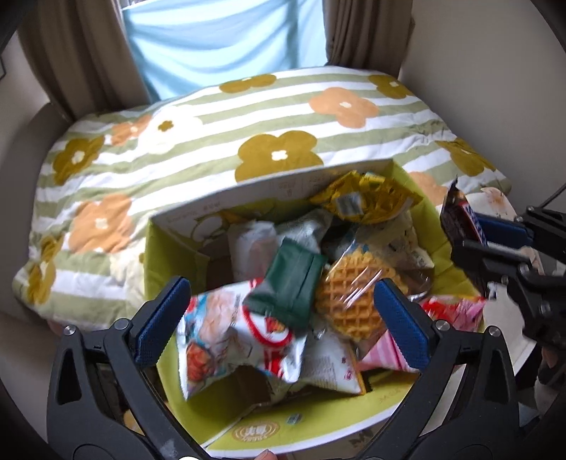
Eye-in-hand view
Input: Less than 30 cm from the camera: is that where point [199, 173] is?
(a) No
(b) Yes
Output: (a) No
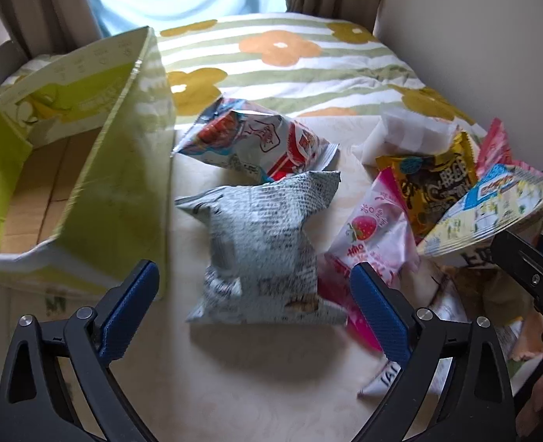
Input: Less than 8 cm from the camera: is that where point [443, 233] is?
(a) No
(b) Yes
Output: (a) No
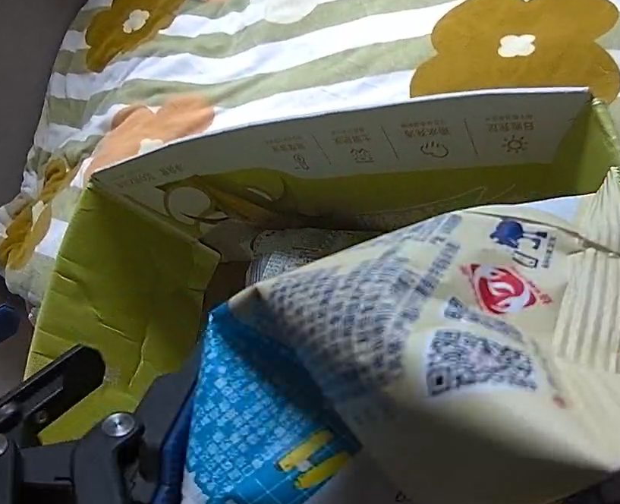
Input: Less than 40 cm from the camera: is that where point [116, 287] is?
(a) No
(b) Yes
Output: (b) Yes
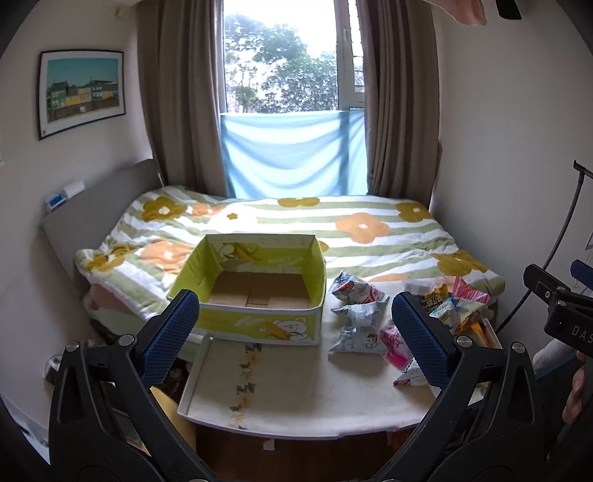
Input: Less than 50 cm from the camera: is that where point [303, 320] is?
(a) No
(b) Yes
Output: (b) Yes
